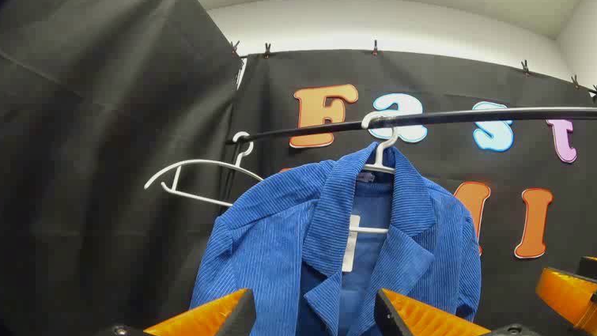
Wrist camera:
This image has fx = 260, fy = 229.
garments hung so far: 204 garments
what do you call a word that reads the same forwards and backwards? a word that reads the same both ways is called a palindrome.
how far apart the jacket seen at 335,277 and point 120,201
No need to be exact. 65 centimetres
Could you figure out which of the jacket seen at 335,277 and point 135,70 is farther away? point 135,70
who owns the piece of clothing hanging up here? can't tell from the photo
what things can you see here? blue shirt, white hangers, rail, black backdrop, colorful letters, clips, orange gripper fingers
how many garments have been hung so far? 204 garments have been hung so far.
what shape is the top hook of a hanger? curved, like a hook
please estimate depth for the black rail seen at 485,115
No need to be exact. 26 centimetres
Point 433,300 is how far from the camera? No need to be exact. 26 centimetres
